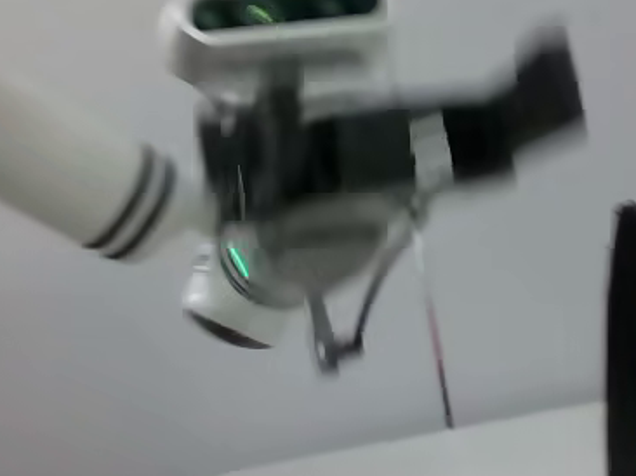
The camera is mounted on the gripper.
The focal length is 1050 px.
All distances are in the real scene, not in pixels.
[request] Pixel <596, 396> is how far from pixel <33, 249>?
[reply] Around 441mm, point to point.
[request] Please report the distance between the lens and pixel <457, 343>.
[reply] Somewhere near 806mm.
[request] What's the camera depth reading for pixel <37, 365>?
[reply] Close to 797mm.
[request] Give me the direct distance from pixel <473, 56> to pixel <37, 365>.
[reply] They're about 395mm apart.
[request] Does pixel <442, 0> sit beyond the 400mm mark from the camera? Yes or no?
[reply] Yes
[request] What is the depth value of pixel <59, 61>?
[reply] About 770mm from the camera.
